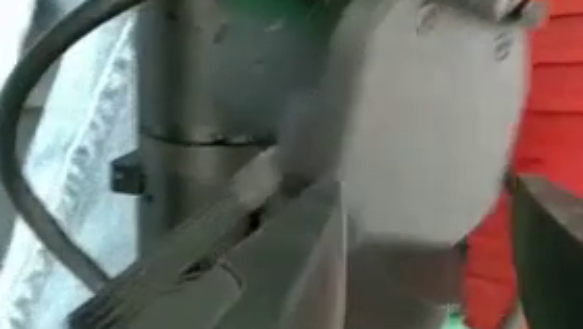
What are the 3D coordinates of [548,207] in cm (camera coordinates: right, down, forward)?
(3.5, 0.6, 9.0)

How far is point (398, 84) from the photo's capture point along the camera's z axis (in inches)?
5.53

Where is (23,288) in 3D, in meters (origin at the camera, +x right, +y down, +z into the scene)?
(-0.110, 0.051, 0.299)

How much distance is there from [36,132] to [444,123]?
0.658 ft

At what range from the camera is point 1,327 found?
297 millimetres

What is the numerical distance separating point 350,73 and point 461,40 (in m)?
0.028

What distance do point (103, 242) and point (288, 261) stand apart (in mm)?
232

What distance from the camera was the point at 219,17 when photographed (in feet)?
0.652

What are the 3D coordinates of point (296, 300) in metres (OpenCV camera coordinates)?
(0.001, 0.013, 0.069)

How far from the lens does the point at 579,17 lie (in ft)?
1.343

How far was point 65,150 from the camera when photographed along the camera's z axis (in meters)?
0.288

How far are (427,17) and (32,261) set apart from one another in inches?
8.71

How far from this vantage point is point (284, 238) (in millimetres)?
84

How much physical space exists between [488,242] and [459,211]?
1.106 feet

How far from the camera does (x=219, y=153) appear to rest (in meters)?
0.209

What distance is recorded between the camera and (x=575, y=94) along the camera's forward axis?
412mm

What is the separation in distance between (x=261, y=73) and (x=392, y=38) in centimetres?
5.8

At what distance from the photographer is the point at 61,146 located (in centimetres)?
28.9
